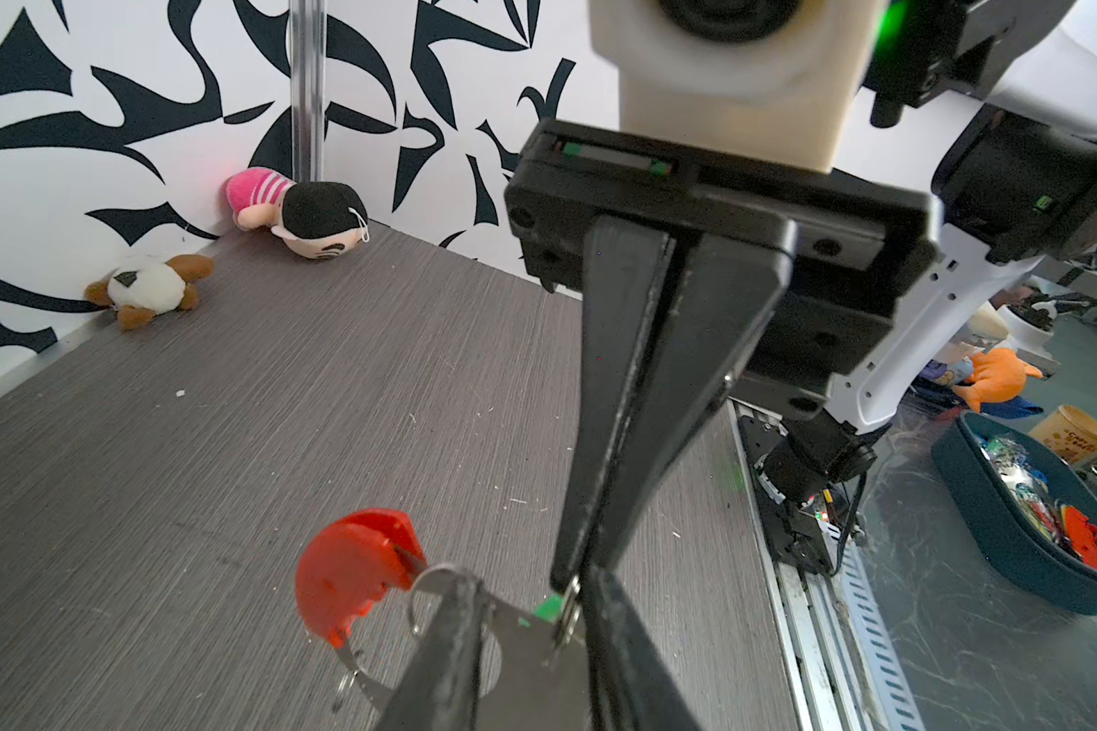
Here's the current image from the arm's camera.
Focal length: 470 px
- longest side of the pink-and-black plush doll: 18 cm
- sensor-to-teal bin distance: 58 cm
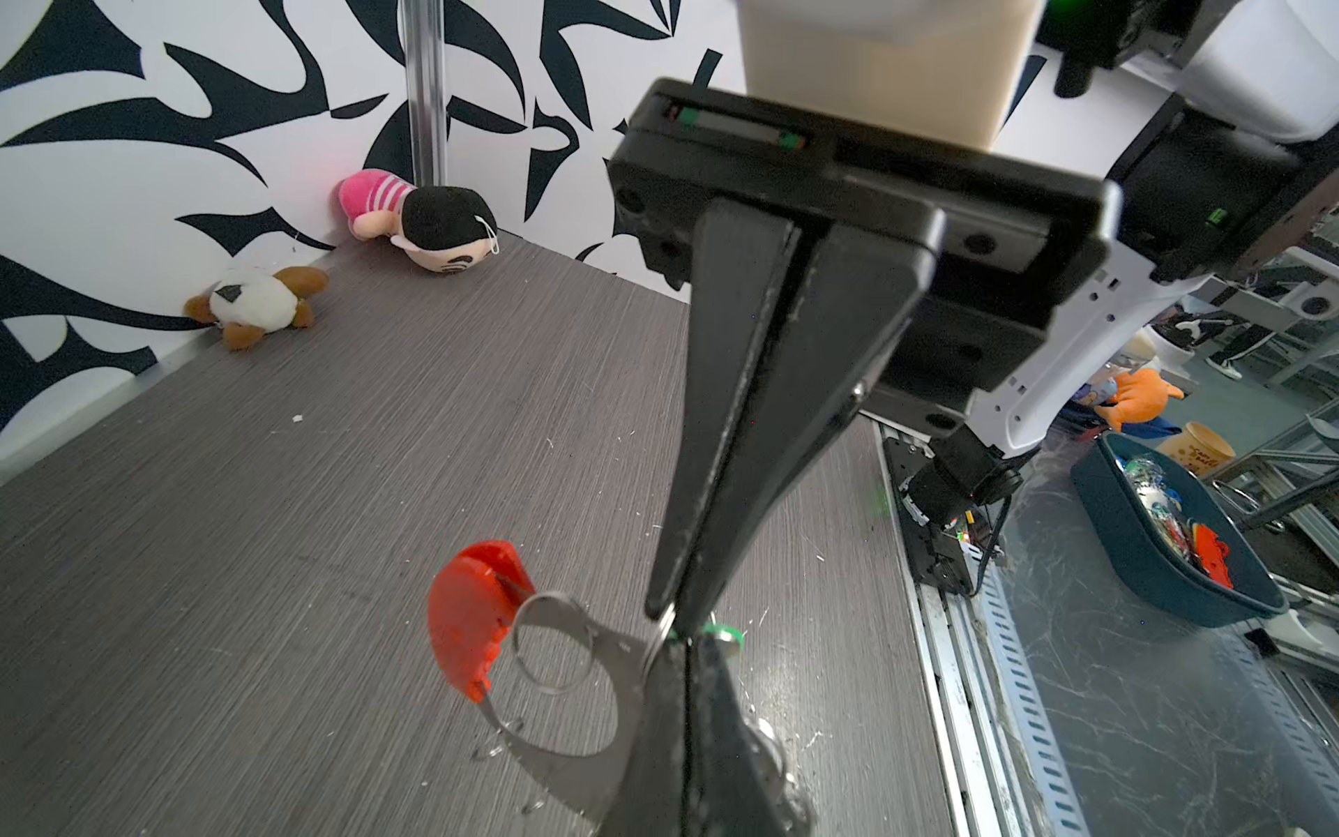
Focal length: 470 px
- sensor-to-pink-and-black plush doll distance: 54 cm
